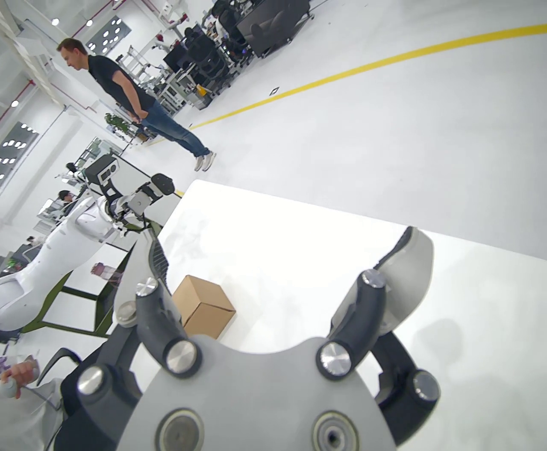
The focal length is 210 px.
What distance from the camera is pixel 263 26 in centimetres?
282.2

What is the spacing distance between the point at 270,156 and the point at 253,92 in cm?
174.7

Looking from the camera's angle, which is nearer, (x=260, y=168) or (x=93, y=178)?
(x=93, y=178)

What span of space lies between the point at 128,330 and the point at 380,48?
7.683 ft

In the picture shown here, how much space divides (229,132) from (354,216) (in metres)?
2.671

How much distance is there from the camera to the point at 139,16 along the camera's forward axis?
459.2cm

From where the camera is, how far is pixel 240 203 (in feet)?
1.727

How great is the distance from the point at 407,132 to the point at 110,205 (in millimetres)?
1337

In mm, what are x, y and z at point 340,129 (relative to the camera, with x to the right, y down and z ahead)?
(504, -584, 1406)

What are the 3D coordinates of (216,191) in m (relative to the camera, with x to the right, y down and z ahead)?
(-0.166, -0.066, 0.641)

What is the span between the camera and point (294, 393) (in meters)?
0.048

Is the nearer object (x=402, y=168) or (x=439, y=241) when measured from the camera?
(x=439, y=241)

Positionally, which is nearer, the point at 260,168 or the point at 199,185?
the point at 199,185

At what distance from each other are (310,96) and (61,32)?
6074 mm

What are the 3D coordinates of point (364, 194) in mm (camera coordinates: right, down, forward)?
(493, -97, 1038)

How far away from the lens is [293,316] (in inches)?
11.72

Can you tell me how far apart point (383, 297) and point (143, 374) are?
601mm

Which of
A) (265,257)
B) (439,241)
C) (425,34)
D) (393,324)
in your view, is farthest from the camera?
(425,34)

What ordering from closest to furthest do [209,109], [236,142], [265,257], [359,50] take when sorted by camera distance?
[265,257] < [359,50] < [236,142] < [209,109]

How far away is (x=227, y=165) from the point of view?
222.0 centimetres

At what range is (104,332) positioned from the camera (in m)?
0.941

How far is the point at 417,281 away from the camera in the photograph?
0.238 ft

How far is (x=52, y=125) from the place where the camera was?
4.764m
